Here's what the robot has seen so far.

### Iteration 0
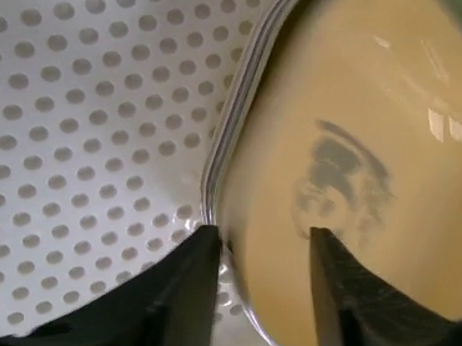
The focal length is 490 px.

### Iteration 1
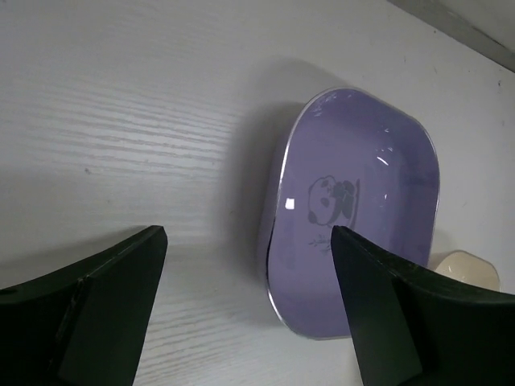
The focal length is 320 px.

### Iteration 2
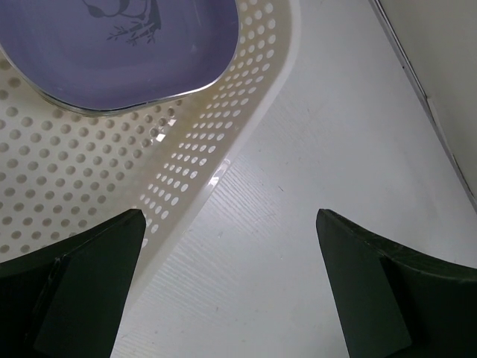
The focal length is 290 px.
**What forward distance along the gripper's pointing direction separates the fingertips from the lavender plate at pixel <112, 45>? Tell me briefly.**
Roughly 10.5 cm ahead of the tips.

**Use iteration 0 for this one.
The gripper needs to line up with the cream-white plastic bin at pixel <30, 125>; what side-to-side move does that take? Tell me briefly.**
Probably 9.3 cm left.

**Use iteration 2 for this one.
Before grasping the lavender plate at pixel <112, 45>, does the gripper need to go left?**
Yes.

